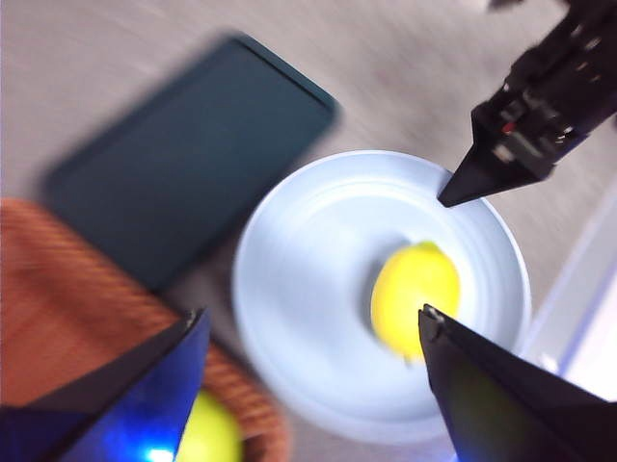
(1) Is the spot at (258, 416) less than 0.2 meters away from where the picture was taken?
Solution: No.
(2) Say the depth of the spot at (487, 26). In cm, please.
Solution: 50.4
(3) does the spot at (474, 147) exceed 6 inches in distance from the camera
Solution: Yes.
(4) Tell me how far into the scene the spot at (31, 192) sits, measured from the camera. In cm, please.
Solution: 38.9
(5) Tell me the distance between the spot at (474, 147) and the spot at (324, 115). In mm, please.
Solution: 174
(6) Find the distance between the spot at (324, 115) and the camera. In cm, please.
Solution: 43.9
